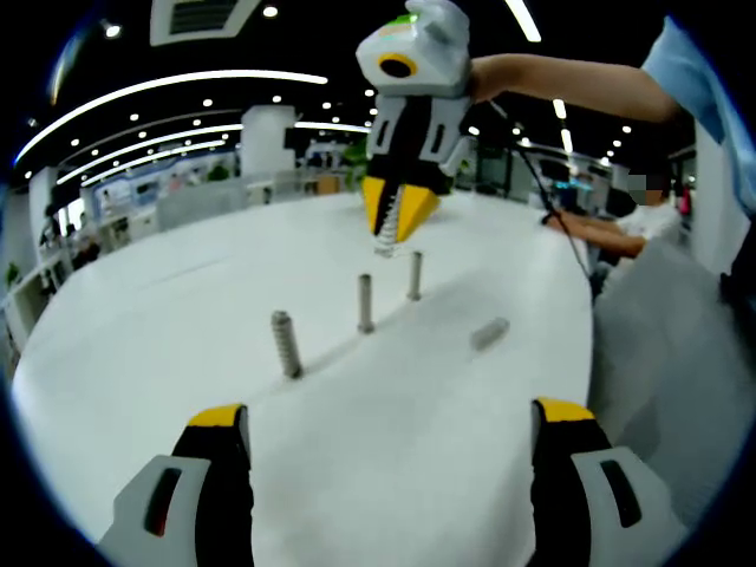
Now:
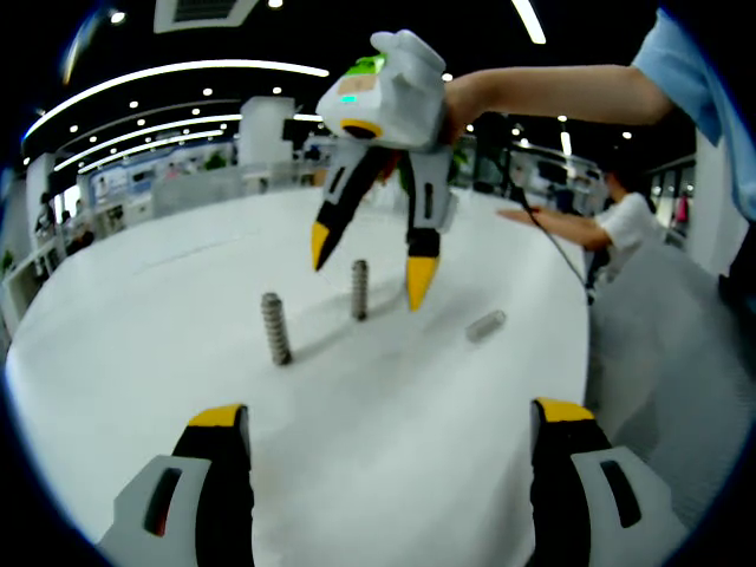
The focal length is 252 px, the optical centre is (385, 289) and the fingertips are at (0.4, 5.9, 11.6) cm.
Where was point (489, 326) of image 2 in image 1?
[493, 334]
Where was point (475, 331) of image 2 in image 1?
[479, 339]
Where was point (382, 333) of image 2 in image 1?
[388, 344]
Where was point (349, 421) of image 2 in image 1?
[356, 430]
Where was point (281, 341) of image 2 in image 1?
[291, 356]
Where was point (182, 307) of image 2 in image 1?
[192, 323]
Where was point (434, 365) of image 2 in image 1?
[438, 374]
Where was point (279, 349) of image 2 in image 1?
[289, 363]
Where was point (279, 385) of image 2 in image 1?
[289, 398]
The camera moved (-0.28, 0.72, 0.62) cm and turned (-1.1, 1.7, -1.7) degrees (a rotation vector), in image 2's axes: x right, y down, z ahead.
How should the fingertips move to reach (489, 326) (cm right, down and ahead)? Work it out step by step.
In image 1: (493, 334)
Lens distortion: small
Without the rotation = (493, 334) rotated by (1.1, -1.7, 1.7) degrees = (483, 332)
Shift in x = 483 - 489 = -6 px, too small to triangulate
Depth by eye ≈ 22.6 cm
Right of the camera ≈ 10.0 cm
Down from the camera ≈ 3.6 cm
Offset = (right, down, depth) - fingertips = (10.0, 3.6, 22.6) - (0.4, 5.9, 11.6) = (9.6, -2.3, 11.0) cm
Between the fingers? no
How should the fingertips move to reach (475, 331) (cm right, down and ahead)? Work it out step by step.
In image 1: (479, 339)
Lens distortion: small
Without the rotation = (479, 339) rotated by (1.1, -1.7, 1.7) degrees = (469, 336)
Shift in x = 469 - 475 = -6 px, too small to triangulate
Depth by eye ≈ 21.6 cm
Right of the camera ≈ 8.2 cm
Down from the camera ≈ 3.8 cm
Offset = (right, down, depth) - fingertips = (8.2, 3.8, 21.6) - (0.4, 5.9, 11.6) = (7.8, -2.1, 10.0) cm
Between the fingers? no
